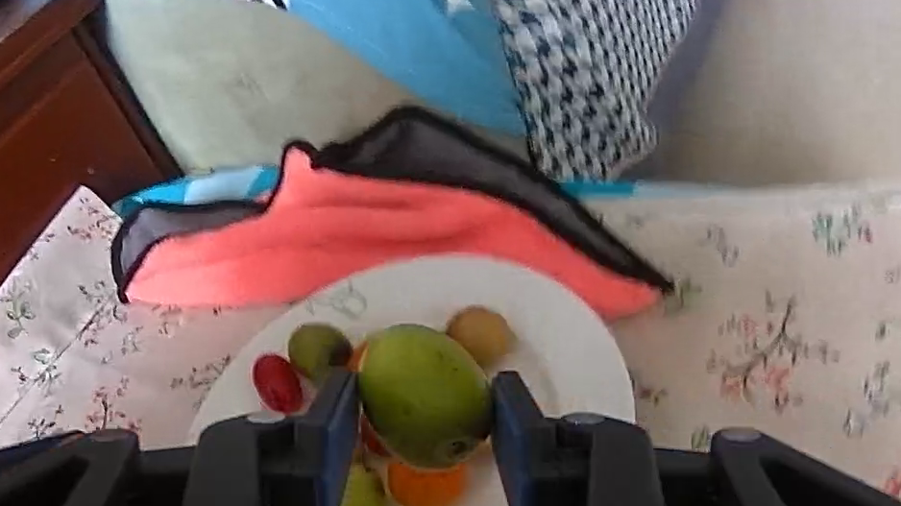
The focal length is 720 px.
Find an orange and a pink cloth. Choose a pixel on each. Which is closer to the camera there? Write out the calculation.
Orange: pixel (417, 489), depth ≈ 25.3 cm
Pink cloth: pixel (326, 225), depth ≈ 38.7 cm
Depths: 25.3 < 38.7
Closer to the camera: orange
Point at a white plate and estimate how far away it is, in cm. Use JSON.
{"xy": [566, 354], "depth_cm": 29.2}
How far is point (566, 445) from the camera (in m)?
0.098
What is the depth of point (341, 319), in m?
0.355
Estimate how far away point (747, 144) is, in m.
0.836
